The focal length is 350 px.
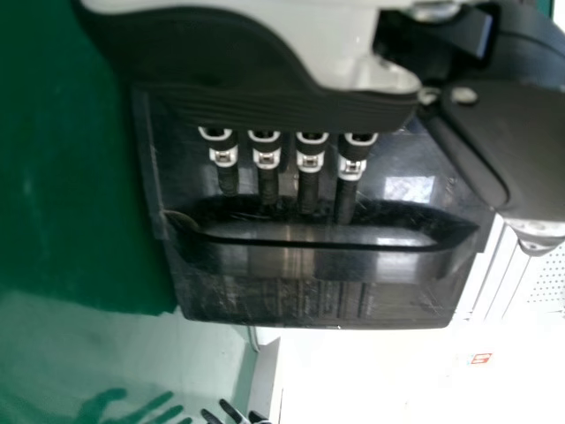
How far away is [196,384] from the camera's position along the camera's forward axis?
0.360m

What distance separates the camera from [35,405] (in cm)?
12.3

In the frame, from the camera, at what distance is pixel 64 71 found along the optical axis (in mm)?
149

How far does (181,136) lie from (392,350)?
0.946 metres

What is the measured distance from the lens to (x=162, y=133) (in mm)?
209

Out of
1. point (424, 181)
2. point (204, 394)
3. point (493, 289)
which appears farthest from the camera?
point (493, 289)

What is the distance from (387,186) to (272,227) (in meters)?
0.081

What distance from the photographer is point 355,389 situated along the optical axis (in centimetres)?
104.2

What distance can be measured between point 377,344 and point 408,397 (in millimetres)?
340

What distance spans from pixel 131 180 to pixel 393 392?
1.151 meters

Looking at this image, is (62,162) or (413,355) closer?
(62,162)

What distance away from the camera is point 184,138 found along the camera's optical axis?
209 mm

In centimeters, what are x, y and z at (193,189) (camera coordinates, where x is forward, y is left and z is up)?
(22.6, 6.5, 0.8)

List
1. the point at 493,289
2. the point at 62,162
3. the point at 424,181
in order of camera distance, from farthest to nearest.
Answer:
the point at 493,289 > the point at 424,181 > the point at 62,162

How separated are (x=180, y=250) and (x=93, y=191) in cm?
6.8

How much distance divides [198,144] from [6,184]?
0.116 m

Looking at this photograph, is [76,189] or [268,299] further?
[268,299]

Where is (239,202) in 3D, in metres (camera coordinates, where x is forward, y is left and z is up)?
(0.230, 0.034, -0.001)

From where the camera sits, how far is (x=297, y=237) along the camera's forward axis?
0.775 ft

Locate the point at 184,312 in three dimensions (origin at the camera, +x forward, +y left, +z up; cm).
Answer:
(29.0, 9.5, -9.8)

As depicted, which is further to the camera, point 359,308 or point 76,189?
point 359,308

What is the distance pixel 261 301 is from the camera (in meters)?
0.278

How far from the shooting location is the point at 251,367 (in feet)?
2.242
